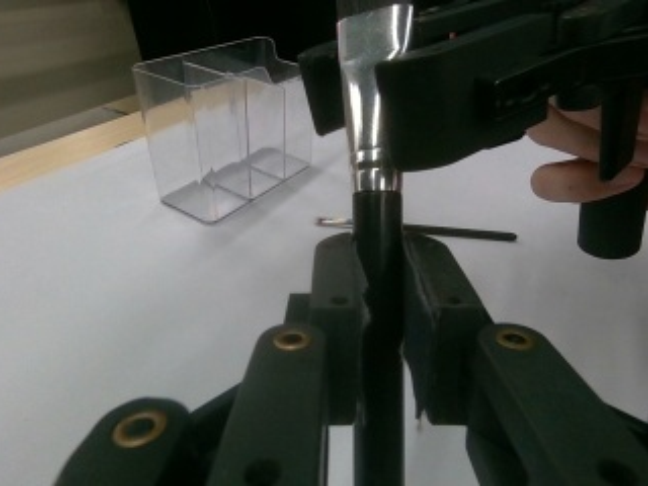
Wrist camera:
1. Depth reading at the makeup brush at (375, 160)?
8.7 centimetres.
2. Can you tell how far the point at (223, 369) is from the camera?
22.0 centimetres.
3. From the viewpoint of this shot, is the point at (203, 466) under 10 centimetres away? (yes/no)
Yes.
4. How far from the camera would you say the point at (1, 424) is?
19.1 centimetres.
